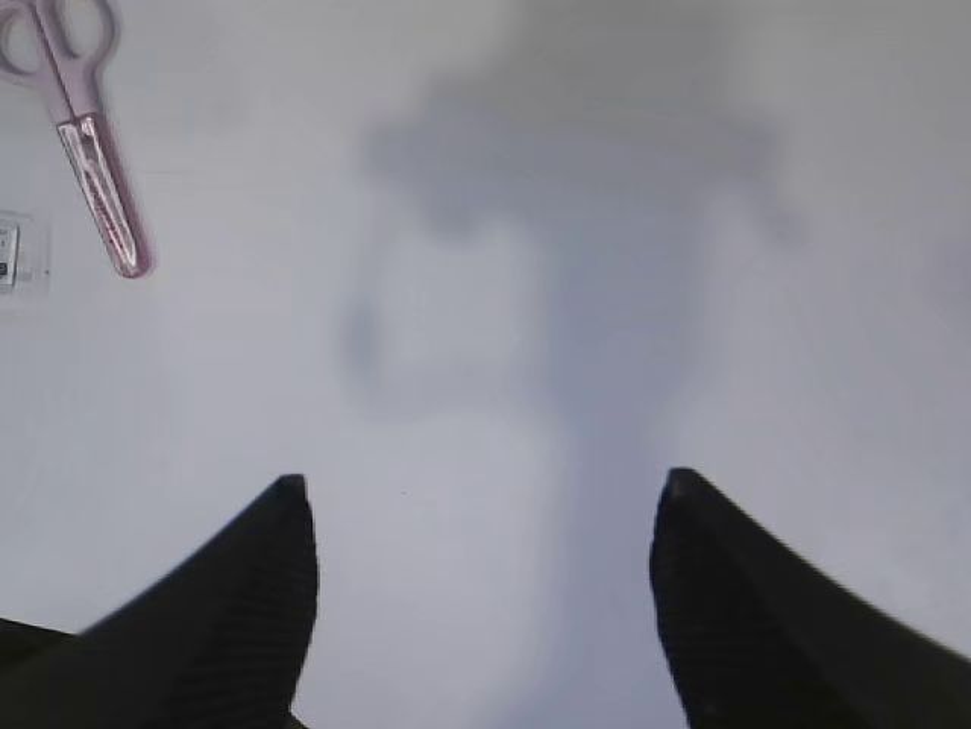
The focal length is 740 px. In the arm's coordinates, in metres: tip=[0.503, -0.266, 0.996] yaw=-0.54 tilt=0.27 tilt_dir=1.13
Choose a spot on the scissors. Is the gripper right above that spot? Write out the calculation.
Scissors: at (65, 76)
Spot straight below the gripper: (486, 321)
Gap right in the picture: about -0.175 m
Gap up in the picture: about 0.101 m
Picture right, in the arm's axes = (cos(yaw), sin(yaw)) = (cos(-0.54), sin(-0.54)) = (0.858, -0.514)
Picture up, in the arm's axes = (-sin(yaw), cos(yaw)) = (0.514, 0.858)
Move = gap right * picture right + gap up * picture up = -0.175 * (0.858, -0.514) + 0.101 * (0.514, 0.858) = (-0.098, 0.177) m
Target = tip + move = (0.503, -0.266) + (-0.098, 0.177) = (0.405, -0.089) m
Distance to move = sqrt((-0.098)^2 + 0.177^2) = 0.202 m
Lined up (within 0.02 m)? 0.202 >= 0.02, so no
